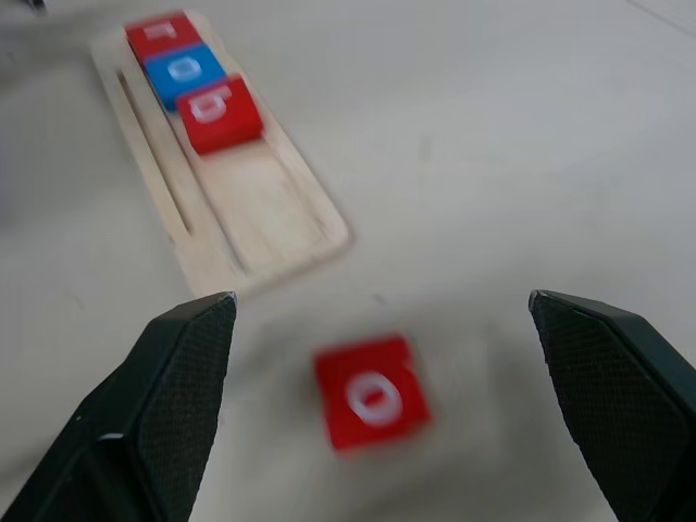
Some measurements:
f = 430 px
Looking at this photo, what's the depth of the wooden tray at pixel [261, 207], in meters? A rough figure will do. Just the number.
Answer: 0.17
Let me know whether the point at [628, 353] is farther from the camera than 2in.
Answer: yep
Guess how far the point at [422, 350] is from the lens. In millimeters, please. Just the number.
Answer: 141
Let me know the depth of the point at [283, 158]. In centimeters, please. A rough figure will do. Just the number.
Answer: 19
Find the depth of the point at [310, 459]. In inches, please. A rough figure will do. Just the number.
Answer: 5
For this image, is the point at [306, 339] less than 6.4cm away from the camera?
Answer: nope
